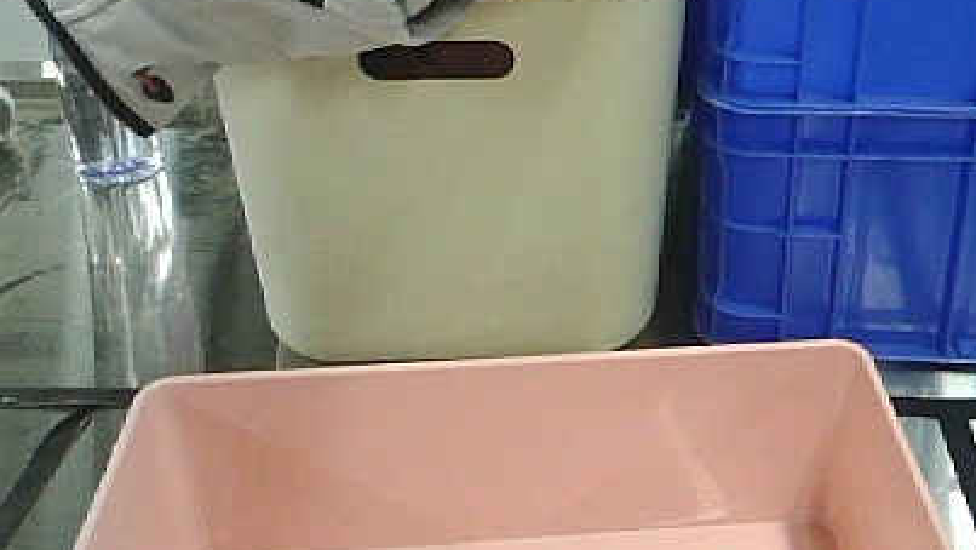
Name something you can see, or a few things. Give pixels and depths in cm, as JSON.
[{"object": "pink plastic bin", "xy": [754, 522], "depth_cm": 57.4}, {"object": "clear water bottle", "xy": [115, 151], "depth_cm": 86.5}, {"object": "cream plastic basket", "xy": [495, 180], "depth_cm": 62.6}]
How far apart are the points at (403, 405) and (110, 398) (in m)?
0.236
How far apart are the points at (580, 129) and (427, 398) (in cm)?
15.9
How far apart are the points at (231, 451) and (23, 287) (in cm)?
31.8
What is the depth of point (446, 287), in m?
0.655
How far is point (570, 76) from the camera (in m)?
0.600
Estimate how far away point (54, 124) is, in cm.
97.5
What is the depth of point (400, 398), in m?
0.532
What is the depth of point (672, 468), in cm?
55.9
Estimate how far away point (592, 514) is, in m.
0.565
